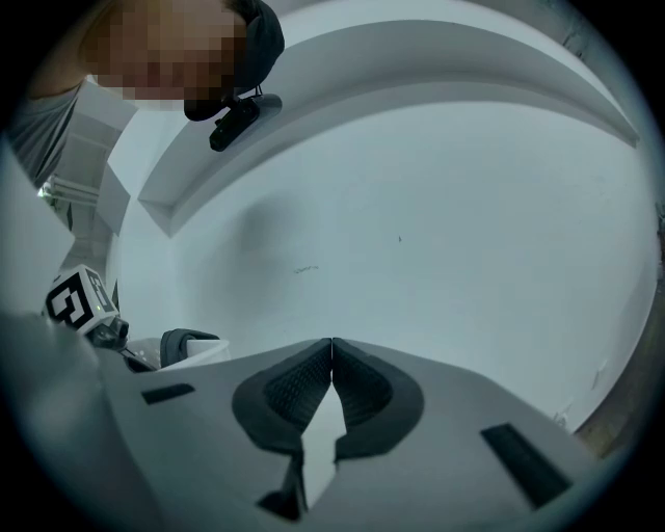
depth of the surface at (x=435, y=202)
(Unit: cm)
23.0 cm
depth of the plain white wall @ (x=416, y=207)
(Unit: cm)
23.8 cm
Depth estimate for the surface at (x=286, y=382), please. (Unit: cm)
6.1 cm
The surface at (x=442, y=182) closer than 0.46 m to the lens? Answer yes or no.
Yes
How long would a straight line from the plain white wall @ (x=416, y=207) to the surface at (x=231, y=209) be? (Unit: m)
0.419 m
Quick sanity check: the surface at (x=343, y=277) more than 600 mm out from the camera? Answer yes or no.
No
